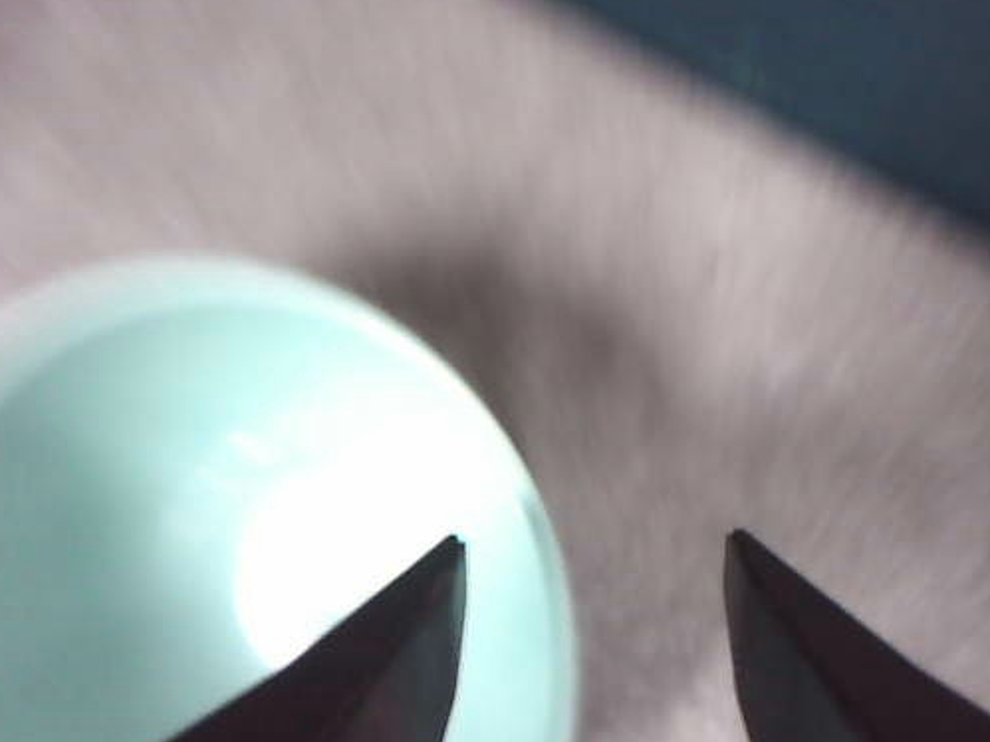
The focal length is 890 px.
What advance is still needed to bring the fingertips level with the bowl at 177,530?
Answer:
The bowl at 177,530: 5.7 cm.
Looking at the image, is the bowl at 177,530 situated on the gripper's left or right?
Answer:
Going by the photo, left.
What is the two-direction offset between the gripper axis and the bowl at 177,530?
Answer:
Move the gripper 8.7 cm to the left and 3.1 cm down.
